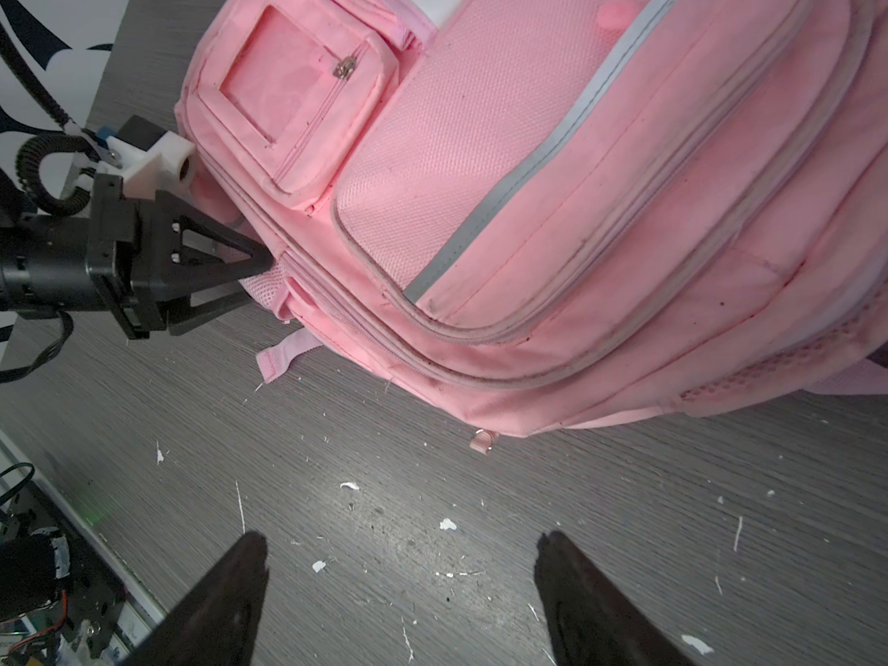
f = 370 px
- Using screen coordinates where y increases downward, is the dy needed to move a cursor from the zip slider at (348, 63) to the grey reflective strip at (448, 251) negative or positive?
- positive
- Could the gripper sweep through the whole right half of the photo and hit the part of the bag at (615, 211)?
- yes
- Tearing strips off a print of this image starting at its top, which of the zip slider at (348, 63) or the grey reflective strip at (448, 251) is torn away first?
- the zip slider
